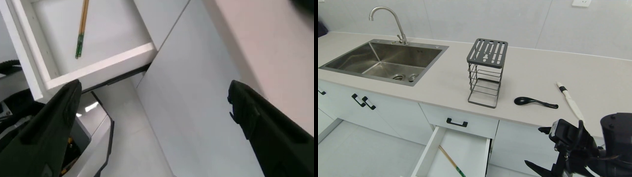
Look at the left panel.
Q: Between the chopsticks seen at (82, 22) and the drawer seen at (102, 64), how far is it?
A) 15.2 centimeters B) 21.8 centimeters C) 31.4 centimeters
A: B
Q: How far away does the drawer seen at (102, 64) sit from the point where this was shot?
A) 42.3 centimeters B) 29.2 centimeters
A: A
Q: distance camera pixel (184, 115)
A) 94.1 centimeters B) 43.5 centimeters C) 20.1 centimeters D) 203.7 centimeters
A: B
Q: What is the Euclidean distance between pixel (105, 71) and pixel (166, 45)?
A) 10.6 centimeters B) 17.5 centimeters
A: B
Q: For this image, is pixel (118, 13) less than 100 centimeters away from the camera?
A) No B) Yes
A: B
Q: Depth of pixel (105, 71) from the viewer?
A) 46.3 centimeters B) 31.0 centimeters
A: A
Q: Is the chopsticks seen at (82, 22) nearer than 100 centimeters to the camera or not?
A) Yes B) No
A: A
